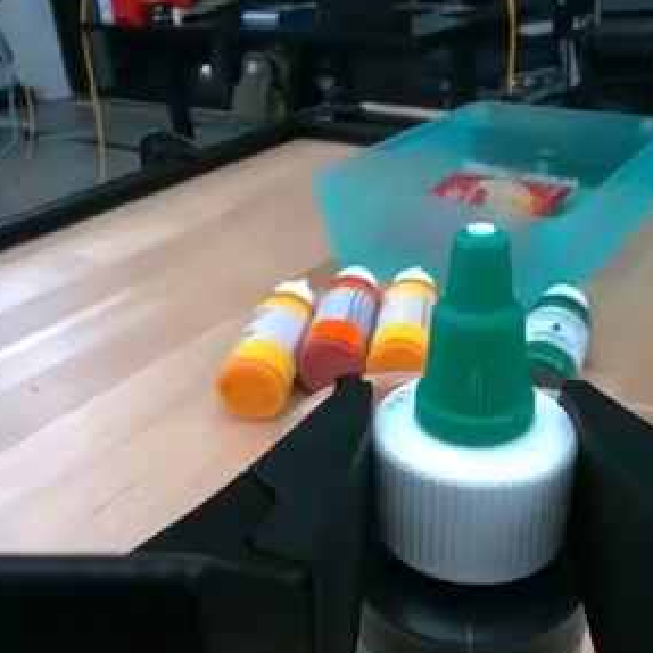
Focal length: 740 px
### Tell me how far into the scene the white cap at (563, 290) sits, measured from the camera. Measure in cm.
42.1 centimeters

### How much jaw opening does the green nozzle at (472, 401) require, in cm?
1.1 centimeters

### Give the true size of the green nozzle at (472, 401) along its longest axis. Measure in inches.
1.0 inches

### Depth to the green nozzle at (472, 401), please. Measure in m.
0.087 meters

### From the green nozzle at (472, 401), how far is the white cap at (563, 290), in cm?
34.6 centimeters

